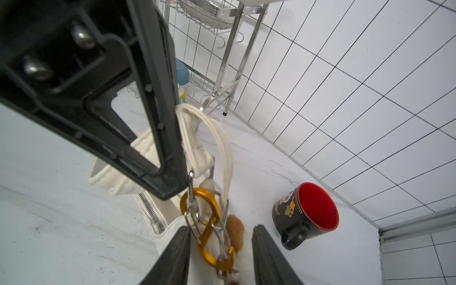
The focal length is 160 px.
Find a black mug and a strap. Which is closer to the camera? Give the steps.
Black mug: pixel (295, 220), depth ≈ 35.9 cm
Strap: pixel (200, 159), depth ≈ 8.6 cm
Depths: 8.6 < 35.9
Answer: strap
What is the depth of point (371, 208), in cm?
50.4
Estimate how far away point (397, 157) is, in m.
0.421
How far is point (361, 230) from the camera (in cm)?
49.5
